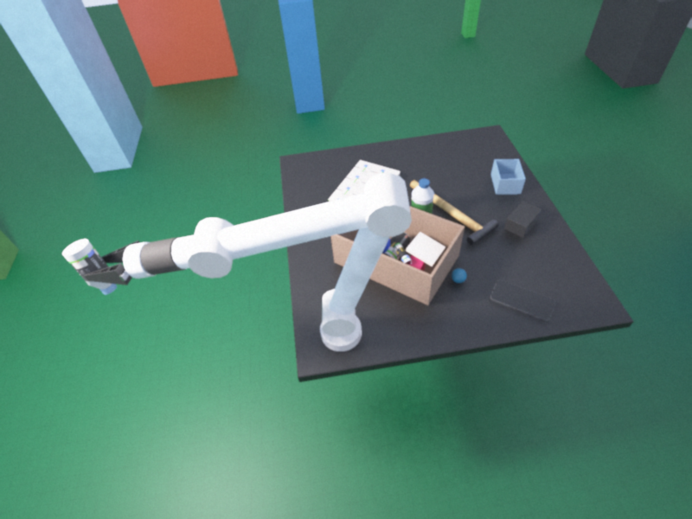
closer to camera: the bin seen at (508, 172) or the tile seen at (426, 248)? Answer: the tile
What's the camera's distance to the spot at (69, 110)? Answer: 2.38 meters
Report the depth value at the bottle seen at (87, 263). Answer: 0.87 meters
